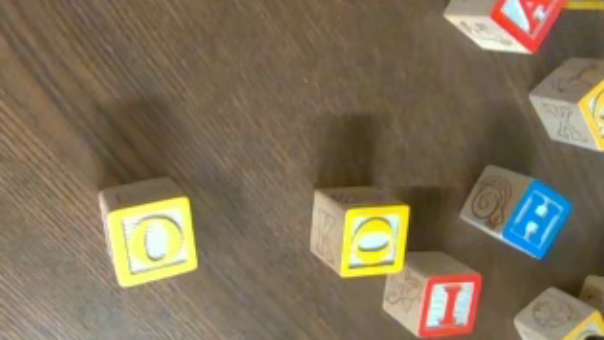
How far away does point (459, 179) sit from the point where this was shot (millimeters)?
About 316 millimetres.

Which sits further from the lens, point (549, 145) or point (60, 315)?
It would be point (549, 145).

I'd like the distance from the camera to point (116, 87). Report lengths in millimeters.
Looks like 237 millimetres.

